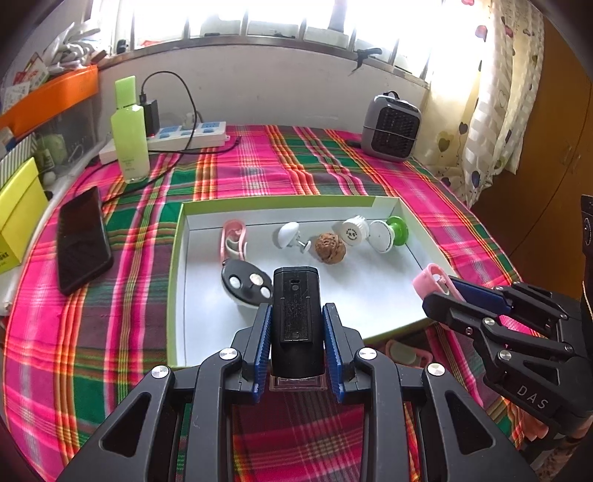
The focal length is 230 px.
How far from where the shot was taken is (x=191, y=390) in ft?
0.20

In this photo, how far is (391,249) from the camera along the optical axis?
0.786 ft

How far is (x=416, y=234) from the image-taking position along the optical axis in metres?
0.23

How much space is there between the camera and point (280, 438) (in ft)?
0.36

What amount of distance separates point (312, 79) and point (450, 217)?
0.46m

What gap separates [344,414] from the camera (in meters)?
0.13

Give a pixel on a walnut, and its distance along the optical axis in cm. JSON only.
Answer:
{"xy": [331, 247], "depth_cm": 19.7}

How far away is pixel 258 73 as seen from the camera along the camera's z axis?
422mm

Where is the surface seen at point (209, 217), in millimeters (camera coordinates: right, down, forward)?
(-83, -33, 208)

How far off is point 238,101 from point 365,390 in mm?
601

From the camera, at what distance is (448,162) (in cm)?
61.1

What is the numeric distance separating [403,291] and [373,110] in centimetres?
34.3

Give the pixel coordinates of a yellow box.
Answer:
(19, 211)

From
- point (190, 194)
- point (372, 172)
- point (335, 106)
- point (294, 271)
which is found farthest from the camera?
point (335, 106)

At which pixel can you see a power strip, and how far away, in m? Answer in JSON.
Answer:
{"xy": [185, 133], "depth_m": 0.328}

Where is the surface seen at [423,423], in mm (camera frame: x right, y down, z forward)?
(42, 57, 51)

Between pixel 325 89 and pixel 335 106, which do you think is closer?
pixel 325 89

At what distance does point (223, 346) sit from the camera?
0.482 ft

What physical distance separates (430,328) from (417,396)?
144 millimetres

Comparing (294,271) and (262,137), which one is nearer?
(294,271)

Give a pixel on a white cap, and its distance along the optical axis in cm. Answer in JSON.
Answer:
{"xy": [355, 231], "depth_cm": 21.9}

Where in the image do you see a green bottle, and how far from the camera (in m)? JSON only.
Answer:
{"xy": [130, 137], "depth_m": 0.214}

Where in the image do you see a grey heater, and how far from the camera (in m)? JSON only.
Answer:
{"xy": [391, 128], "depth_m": 0.369}
